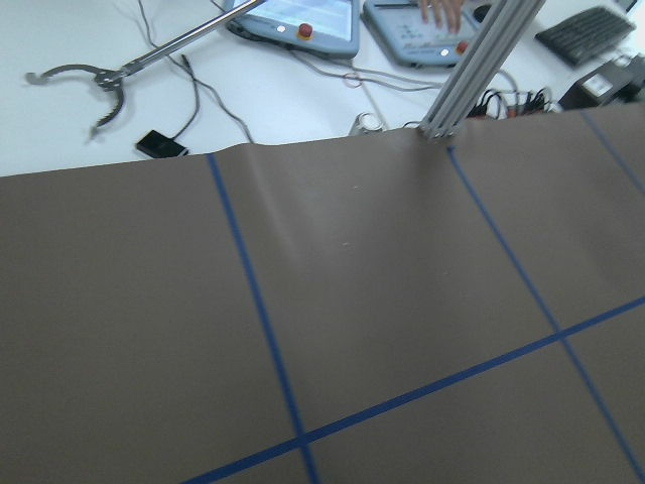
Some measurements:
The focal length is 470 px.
[INFO] nearer of the surface at (489, 62) and the surface at (516, 170): The surface at (489, 62).
[INFO] nearer of the surface at (424, 83) and the surface at (589, 397): The surface at (589, 397).
